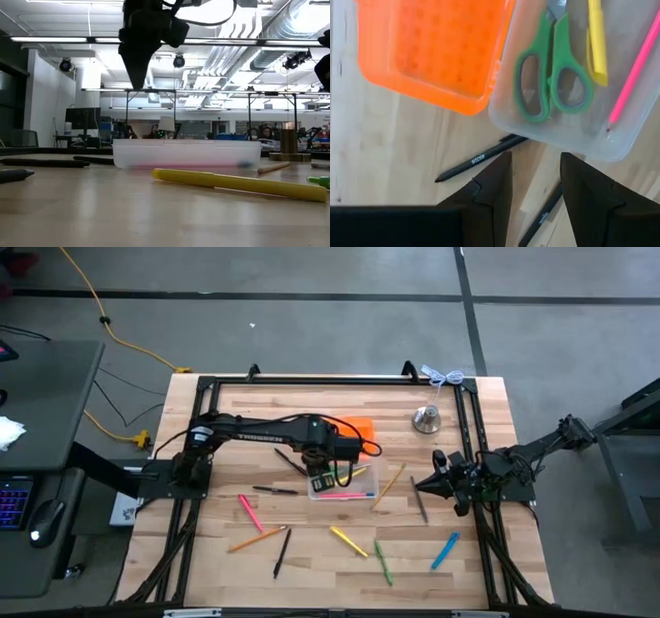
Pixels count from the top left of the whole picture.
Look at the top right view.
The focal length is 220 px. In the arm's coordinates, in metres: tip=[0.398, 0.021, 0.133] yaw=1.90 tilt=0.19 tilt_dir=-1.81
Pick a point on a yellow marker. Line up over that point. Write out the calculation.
Yellow marker: at (595, 38)
Going straight down, the gripper lands at: (549, 117)
Gap right in the picture ≈ 0.038 m
Gap up in the picture ≈ 0.072 m
Picture right, in the arm's axes = (cos(yaw), sin(yaw)) = (cos(1.90), sin(1.90)) = (-0.323, 0.946)
Picture up, in the arm's axes = (-sin(yaw), cos(yaw)) = (-0.946, -0.323)
Move = gap right * picture right + gap up * picture up = 0.038 * (-0.323, 0.946) + 0.072 * (-0.946, -0.323) = (-0.080, 0.013) m
New position = tip + move = (0.398, 0.021) + (-0.080, 0.013) = (0.318, 0.034) m
Length of the move = sqrt((-0.080)^2 + 0.013^2) = 0.081 m
Lined up before moving (within 0.02 m)? 0.081 >= 0.02, so no
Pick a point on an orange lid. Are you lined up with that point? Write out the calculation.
Orange lid: at (432, 47)
Going straight down, the gripper lands at: (549, 117)
Gap right in the picture ≈ -0.122 m
Gap up in the picture ≈ 0.068 m
Picture right, in the arm's axes = (cos(yaw), sin(yaw)) = (cos(1.90), sin(1.90)) = (-0.323, 0.946)
Picture up, in the arm's axes = (-sin(yaw), cos(yaw)) = (-0.946, -0.323)
Move = gap right * picture right + gap up * picture up = -0.122 * (-0.323, 0.946) + 0.068 * (-0.946, -0.323) = (-0.025, -0.137) m
New position = tip + move = (0.398, 0.021) + (-0.025, -0.137) = (0.373, -0.116) m
Length of the move = sqrt((-0.025)^2 + (-0.137)^2) = 0.139 m
Lined up (within 0.02 m)? 0.139 >= 0.02, so no
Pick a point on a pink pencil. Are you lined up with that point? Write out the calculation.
Pink pencil: at (639, 64)
Going straight down, the gripper lands at: (549, 117)
Gap right in the picture ≈ 0.080 m
Gap up in the picture ≈ 0.049 m
Picture right, in the arm's axes = (cos(yaw), sin(yaw)) = (cos(1.90), sin(1.90)) = (-0.323, 0.946)
Picture up, in the arm's axes = (-sin(yaw), cos(yaw)) = (-0.946, -0.323)
Move = gap right * picture right + gap up * picture up = 0.080 * (-0.323, 0.946) + 0.049 * (-0.946, -0.323) = (-0.072, 0.060) m
New position = tip + move = (0.398, 0.021) + (-0.072, 0.060) = (0.326, 0.081) m
Length of the move = sqrt((-0.072)^2 + 0.060^2) = 0.094 m
Lined up (within 0.02 m)? 0.094 >= 0.02, so no
